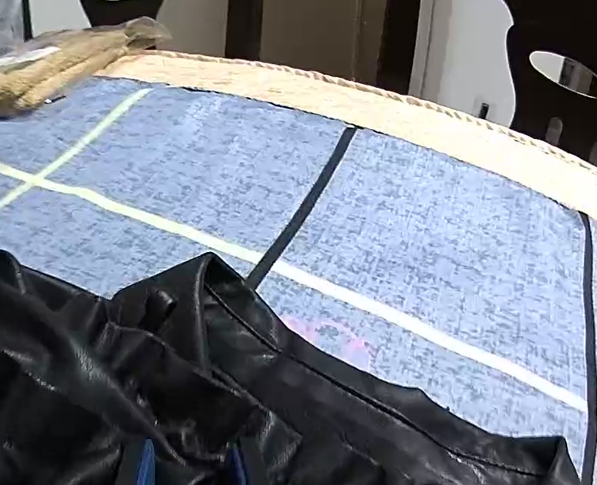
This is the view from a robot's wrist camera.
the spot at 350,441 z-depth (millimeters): 133
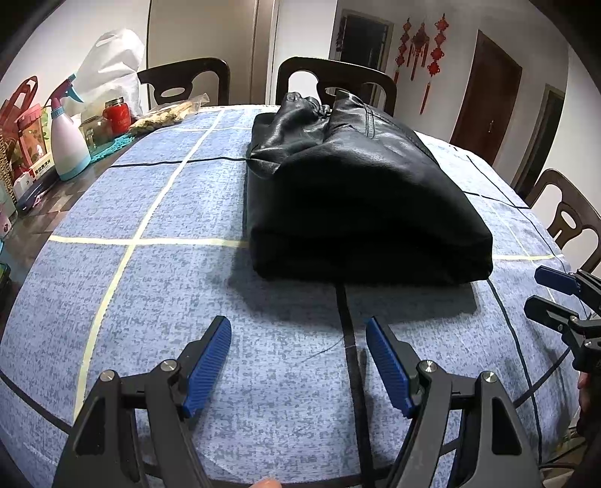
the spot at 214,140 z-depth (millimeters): 322
